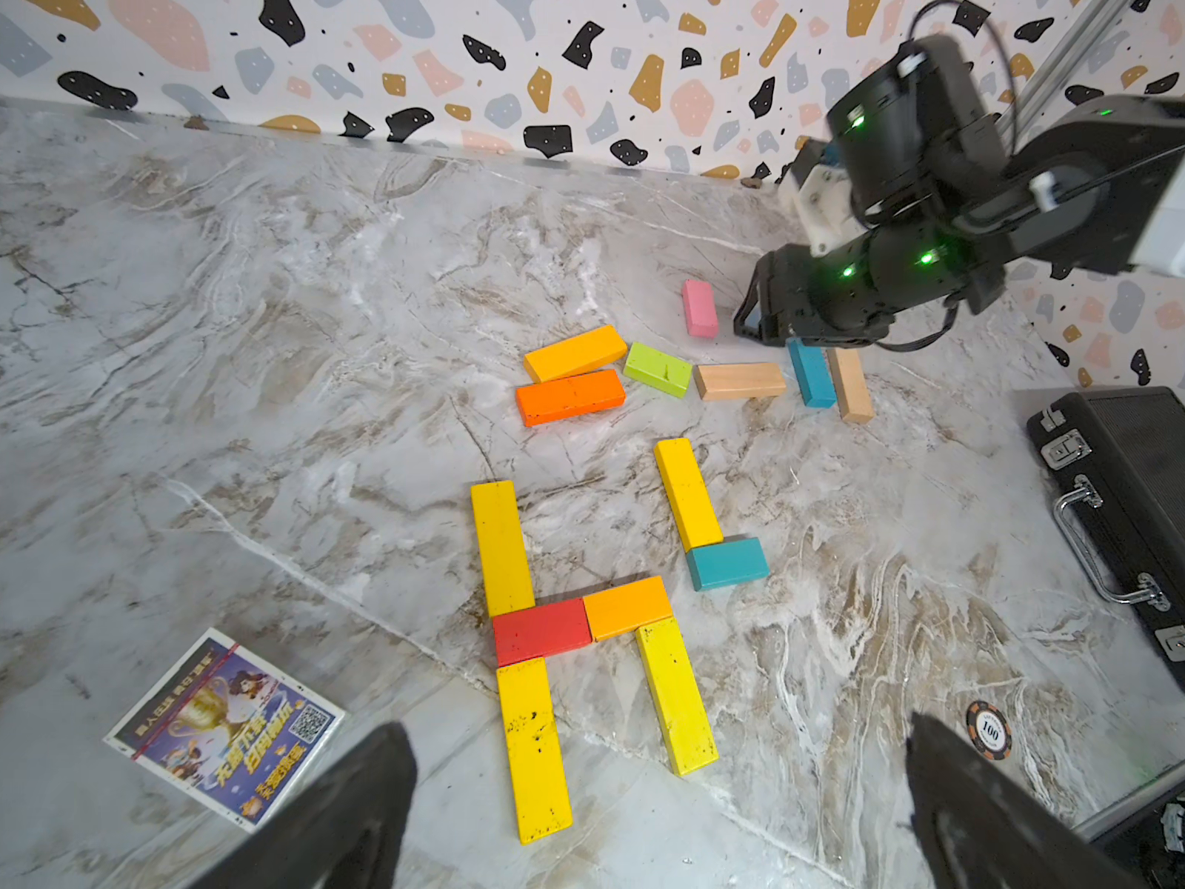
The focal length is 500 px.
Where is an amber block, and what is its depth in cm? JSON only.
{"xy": [627, 607], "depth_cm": 35.1}
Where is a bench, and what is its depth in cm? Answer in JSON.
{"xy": [187, 309], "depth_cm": 37.4}
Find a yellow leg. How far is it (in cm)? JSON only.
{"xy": [677, 696], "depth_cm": 33.4}
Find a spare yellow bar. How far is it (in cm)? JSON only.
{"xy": [689, 493], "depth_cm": 40.7}
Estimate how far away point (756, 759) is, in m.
0.343
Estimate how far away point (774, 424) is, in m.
0.485
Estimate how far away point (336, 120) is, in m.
0.505
